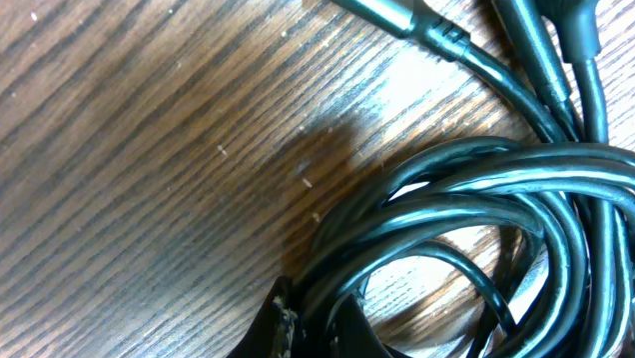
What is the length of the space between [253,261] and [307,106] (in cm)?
4.8

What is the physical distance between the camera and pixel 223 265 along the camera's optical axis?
0.094m

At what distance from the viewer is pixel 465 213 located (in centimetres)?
7.5

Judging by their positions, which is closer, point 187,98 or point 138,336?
point 187,98

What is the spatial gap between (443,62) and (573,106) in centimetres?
3.4

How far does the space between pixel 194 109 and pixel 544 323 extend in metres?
0.116

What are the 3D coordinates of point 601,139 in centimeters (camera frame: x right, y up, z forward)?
(6.9, 1.0, 7.8)

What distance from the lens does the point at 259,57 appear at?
72 millimetres

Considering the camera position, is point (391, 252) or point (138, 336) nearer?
point (391, 252)

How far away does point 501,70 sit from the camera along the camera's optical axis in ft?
0.248

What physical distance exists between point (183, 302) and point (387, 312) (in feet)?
0.218

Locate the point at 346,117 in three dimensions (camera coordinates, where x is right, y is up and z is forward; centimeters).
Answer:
(0.7, 1.5, 8.0)

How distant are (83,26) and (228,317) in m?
0.086

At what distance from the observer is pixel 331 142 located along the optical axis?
0.082 metres

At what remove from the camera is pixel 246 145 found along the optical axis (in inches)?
3.14

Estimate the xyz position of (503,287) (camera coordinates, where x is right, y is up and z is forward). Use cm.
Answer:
(6.3, -3.6, 10.8)

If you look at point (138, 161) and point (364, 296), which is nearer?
point (138, 161)

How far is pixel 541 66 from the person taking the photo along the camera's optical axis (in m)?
0.074

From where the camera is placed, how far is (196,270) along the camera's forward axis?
0.093 metres

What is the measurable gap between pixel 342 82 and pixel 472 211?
0.042 meters

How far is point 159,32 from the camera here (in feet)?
0.221
